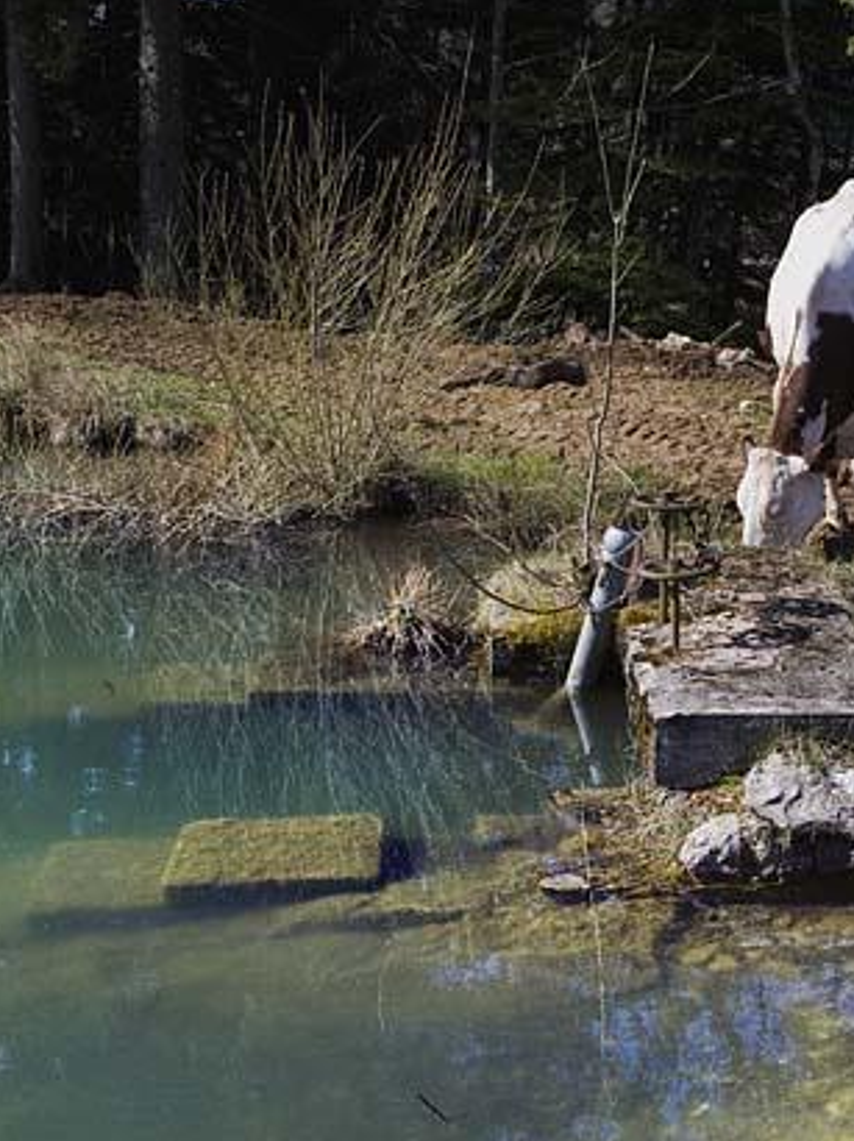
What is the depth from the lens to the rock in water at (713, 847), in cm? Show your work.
Edges: (677, 860), (759, 860)
Real size parallel to the image plane ≈ 27.0 cm
Apparent size = 759 - 677 = 82 px
Focal length ≈ 1710 px
Depth = focal length * real size / apparent size = 1710 * 27.0 / 82 = 563.0 cm
